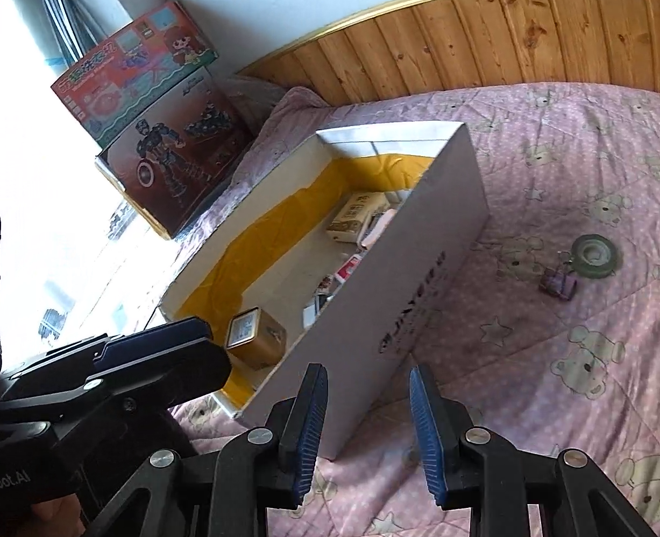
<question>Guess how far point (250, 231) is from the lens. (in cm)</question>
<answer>About 40.1 cm</answer>
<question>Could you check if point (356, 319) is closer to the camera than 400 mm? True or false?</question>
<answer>True</answer>
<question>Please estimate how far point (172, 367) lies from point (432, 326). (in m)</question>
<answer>About 0.246 m</answer>
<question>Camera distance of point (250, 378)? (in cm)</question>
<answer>About 36.1 cm</answer>
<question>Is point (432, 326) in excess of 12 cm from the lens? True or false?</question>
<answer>True</answer>
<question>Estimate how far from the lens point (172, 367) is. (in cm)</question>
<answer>About 9.5 cm</answer>
